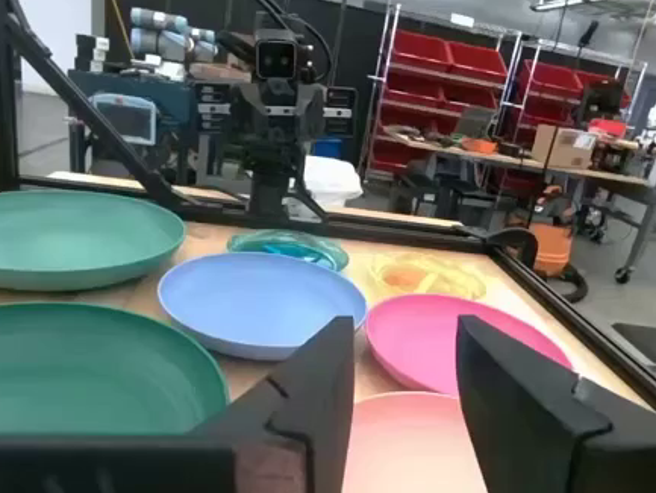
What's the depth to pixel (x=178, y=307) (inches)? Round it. About 17 in from the camera.
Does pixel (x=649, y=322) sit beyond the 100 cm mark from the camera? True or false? true
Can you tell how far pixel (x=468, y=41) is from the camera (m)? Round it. About 4.38 m from the camera.
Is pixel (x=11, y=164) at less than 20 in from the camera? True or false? false
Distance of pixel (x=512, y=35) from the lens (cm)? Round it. That's 438 cm.
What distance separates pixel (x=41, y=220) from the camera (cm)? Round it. It's roughly 58 cm from the lens.
